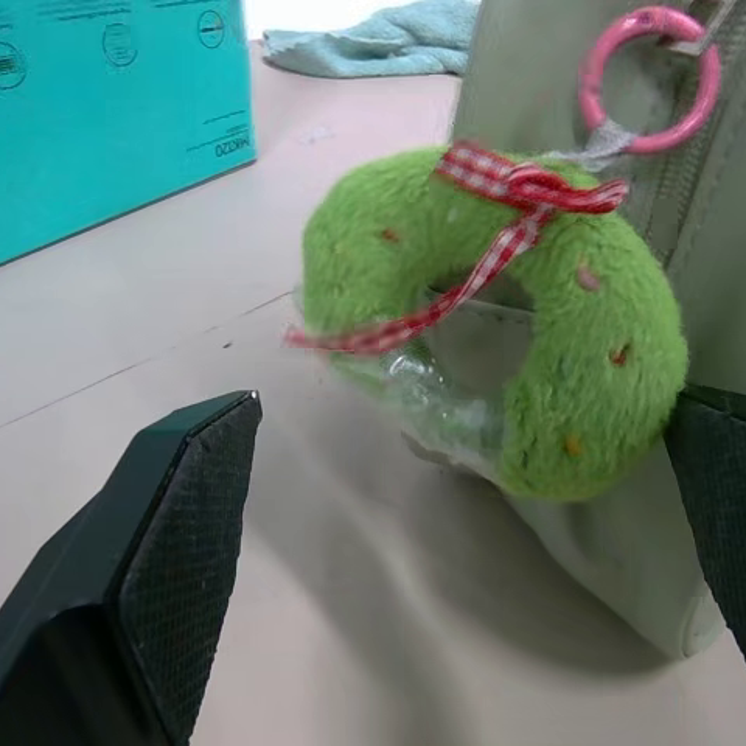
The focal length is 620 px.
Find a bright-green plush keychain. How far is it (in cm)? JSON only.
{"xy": [415, 218], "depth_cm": 10.5}
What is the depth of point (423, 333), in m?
0.12
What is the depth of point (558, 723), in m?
0.13
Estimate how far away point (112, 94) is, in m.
0.28
